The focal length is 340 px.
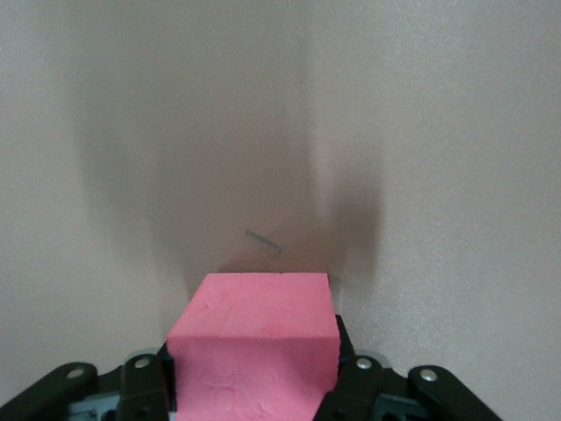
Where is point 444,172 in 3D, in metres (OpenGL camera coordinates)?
(0.073, 0.017, -0.151)

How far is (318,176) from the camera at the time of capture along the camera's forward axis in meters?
0.159

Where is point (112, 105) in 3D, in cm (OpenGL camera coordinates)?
(-8.1, 5.1, -16.6)

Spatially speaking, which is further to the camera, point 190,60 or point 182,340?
point 190,60

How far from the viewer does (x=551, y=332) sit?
0.501ft

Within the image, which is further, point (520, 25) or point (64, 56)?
point (64, 56)

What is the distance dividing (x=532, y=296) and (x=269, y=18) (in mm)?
171

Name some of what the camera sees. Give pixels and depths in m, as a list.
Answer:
- red block (255,348): 0.113 m

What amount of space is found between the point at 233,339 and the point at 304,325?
0.025 m

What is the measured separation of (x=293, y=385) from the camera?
0.374 ft

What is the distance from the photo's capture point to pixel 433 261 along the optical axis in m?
0.158

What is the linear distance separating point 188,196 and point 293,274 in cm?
6.4

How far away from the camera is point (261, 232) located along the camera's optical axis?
0.168 meters

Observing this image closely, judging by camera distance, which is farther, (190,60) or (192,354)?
(190,60)

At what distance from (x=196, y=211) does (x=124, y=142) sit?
0.160 feet

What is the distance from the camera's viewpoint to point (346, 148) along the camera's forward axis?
0.509 ft

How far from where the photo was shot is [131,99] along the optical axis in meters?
0.165

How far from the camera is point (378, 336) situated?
0.168 m
